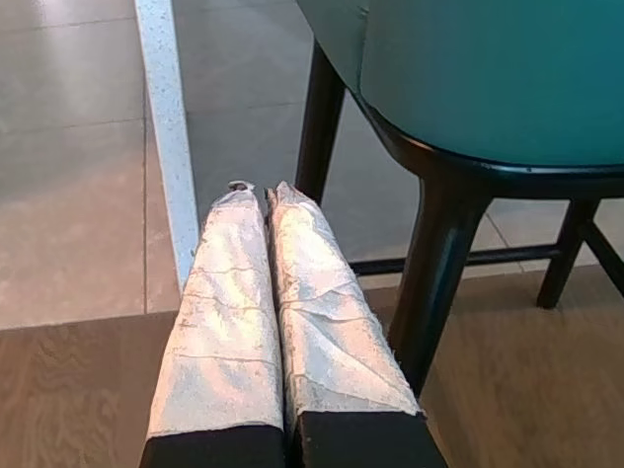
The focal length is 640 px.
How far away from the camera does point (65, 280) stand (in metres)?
1.016

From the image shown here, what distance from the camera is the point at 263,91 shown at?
1501 millimetres

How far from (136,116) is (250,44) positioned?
42.0 centimetres

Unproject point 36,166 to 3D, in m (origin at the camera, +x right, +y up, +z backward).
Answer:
(-0.571, 0.142, -1.259)

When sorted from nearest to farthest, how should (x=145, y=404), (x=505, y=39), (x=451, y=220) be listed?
(x=505, y=39)
(x=451, y=220)
(x=145, y=404)

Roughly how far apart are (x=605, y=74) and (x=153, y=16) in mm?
514

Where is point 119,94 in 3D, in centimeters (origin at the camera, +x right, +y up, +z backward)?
(-45.8, 33.4, -148.1)

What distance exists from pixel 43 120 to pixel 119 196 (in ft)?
1.218

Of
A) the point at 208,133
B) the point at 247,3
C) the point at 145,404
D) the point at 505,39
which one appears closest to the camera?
the point at 505,39

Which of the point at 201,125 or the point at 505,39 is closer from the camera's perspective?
the point at 505,39

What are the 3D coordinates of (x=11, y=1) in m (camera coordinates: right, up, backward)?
(-0.954, 0.745, -1.922)

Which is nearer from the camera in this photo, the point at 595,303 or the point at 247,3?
the point at 595,303

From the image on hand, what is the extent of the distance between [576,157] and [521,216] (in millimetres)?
868

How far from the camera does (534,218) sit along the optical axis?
1.180 metres

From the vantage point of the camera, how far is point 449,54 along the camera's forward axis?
0.314 metres

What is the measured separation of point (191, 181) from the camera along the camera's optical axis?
2.747 feet

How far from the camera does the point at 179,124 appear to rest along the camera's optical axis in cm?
78.1

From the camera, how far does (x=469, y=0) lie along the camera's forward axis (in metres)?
0.292

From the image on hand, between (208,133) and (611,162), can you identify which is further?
(208,133)

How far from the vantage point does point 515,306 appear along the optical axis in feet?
3.349

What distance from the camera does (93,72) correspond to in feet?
5.138

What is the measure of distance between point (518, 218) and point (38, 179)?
905 mm

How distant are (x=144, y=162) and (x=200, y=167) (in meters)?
0.119
